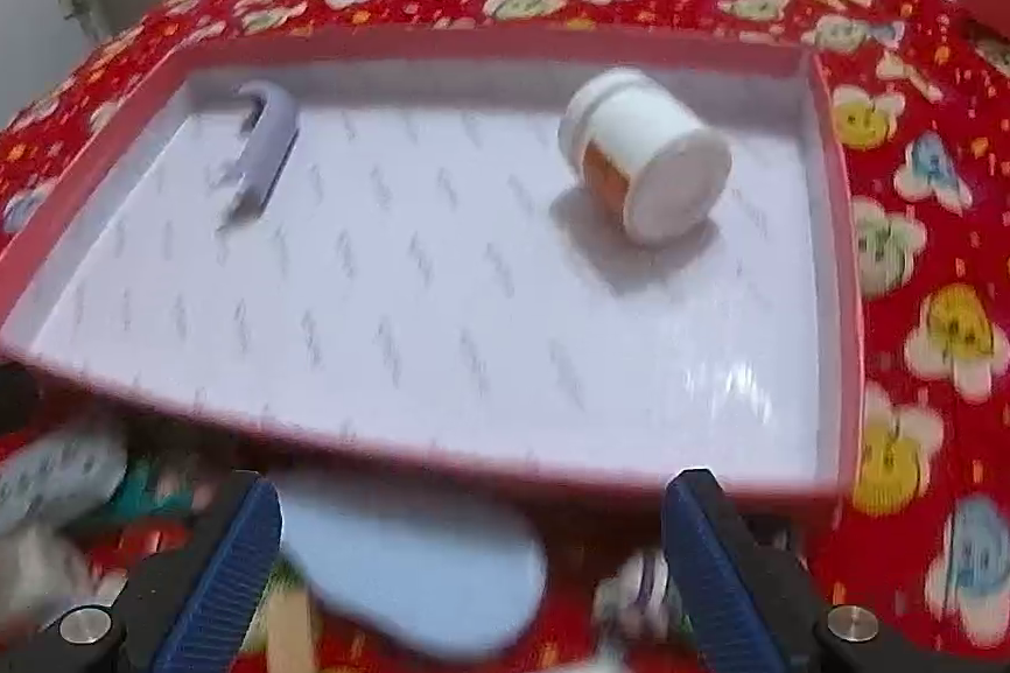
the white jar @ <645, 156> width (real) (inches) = 2.2
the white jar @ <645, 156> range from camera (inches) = 8.0
